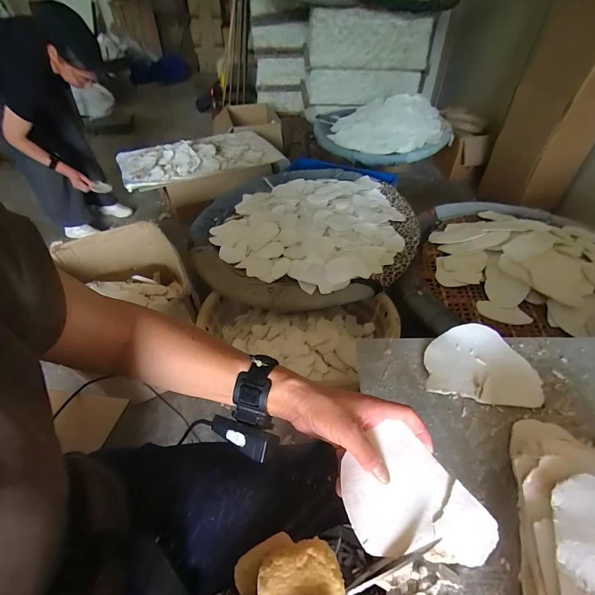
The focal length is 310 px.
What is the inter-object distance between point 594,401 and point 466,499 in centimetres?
27.8

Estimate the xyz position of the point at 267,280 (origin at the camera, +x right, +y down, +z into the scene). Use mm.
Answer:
(-96, -54, 1039)

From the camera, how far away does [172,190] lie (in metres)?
1.874

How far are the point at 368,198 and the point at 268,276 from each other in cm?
61.1

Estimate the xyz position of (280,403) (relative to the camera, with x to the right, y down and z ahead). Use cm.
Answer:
(-1.7, 10.7, 30.5)

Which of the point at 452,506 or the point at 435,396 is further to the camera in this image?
the point at 435,396

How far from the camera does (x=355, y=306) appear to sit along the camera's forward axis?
3.587 feet

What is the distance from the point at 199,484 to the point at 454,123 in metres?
2.459

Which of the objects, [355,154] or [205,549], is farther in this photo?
[355,154]

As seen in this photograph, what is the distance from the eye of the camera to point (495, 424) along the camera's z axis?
39.1 centimetres

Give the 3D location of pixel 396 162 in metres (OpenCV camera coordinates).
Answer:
(0.612, -0.824, 1.909)

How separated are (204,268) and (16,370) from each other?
88.1cm

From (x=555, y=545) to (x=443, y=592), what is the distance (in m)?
0.114

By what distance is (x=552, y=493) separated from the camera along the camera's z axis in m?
0.275

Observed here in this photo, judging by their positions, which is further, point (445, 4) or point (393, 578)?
point (445, 4)

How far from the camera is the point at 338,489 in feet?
0.931

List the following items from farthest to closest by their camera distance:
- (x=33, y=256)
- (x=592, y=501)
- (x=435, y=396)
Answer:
(x=435, y=396) > (x=592, y=501) > (x=33, y=256)

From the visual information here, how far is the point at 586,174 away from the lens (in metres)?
1.429

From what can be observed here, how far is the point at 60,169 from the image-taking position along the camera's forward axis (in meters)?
1.539

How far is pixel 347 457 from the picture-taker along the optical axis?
29.6cm

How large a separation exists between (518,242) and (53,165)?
199.5cm

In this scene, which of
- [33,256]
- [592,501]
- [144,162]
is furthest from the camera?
[144,162]

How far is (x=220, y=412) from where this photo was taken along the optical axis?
101.9 cm
